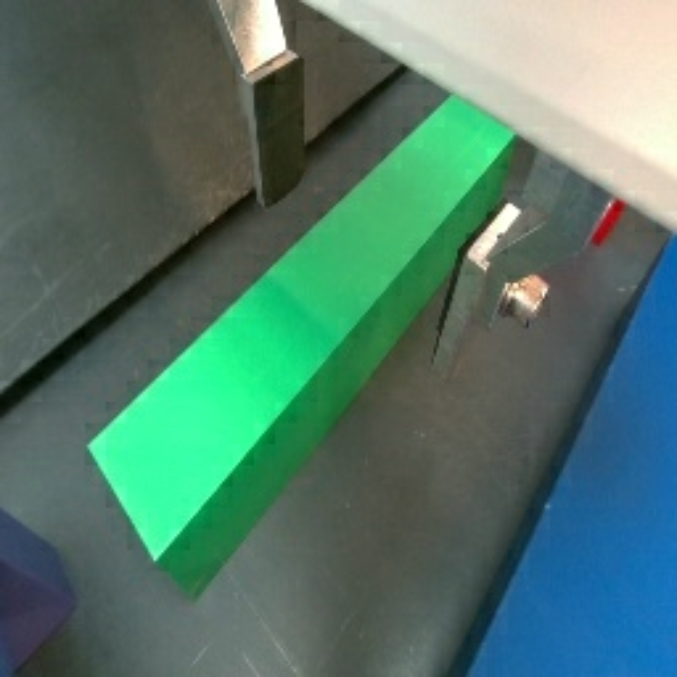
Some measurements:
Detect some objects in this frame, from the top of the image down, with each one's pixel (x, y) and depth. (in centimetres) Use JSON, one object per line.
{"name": "red object", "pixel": [612, 212], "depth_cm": 20.3}
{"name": "green rectangular block", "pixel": [223, 432], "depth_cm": 12.5}
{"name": "purple block", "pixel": [35, 591], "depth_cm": 11.9}
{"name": "blue block", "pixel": [593, 591], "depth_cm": 10.2}

